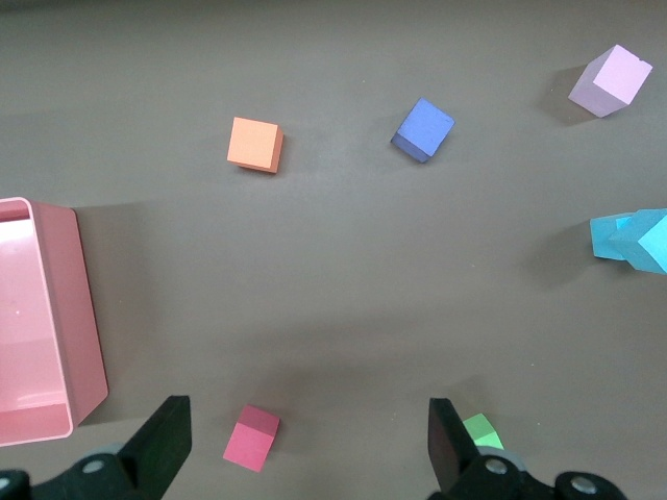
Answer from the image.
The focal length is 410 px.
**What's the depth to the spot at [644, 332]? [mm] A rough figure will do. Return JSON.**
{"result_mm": 631}

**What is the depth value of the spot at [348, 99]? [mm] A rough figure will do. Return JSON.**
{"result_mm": 603}

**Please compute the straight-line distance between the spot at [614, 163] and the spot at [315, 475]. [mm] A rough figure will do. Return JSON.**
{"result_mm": 677}

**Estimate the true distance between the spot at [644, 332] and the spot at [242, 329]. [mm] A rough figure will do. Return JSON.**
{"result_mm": 632}

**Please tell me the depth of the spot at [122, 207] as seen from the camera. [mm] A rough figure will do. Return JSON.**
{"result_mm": 613}

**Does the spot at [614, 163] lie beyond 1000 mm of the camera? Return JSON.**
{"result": false}

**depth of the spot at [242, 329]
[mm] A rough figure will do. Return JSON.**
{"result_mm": 628}

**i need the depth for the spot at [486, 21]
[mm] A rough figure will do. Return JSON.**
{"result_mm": 596}

